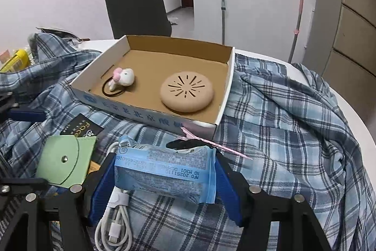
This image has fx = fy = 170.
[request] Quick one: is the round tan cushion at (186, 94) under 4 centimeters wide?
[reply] No
